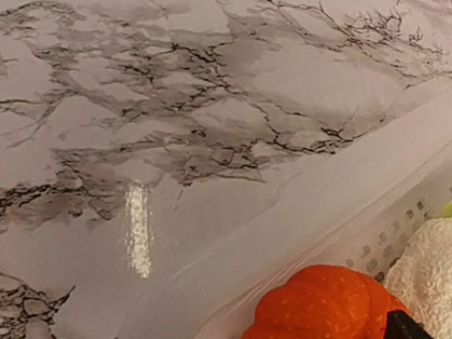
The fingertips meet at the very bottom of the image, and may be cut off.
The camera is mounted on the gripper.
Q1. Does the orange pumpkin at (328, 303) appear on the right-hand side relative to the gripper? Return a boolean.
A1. true

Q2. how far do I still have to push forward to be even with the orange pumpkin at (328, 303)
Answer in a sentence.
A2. In the gripper's forward direction, the gap from the tips to the orange pumpkin at (328, 303) measures 0.025 metres.

